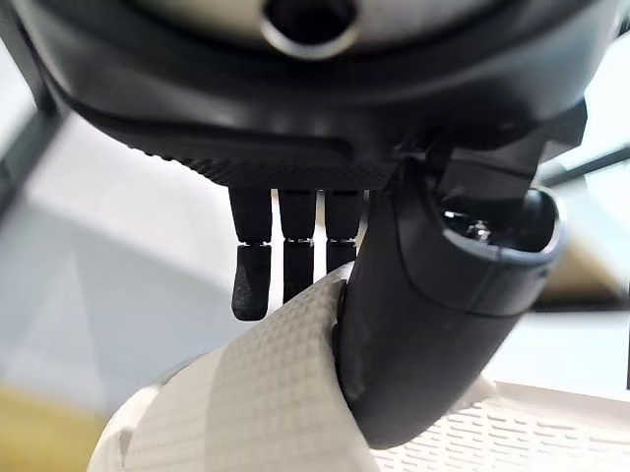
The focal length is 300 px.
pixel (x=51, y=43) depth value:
0.043 meters
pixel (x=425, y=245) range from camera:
0.061 meters
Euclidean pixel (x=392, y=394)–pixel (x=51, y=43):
0.101 meters
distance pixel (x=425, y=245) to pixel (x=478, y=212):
0.015 meters
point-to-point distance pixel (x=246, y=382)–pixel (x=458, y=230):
0.075 meters
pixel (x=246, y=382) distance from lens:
0.091 meters
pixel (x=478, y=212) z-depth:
0.065 meters
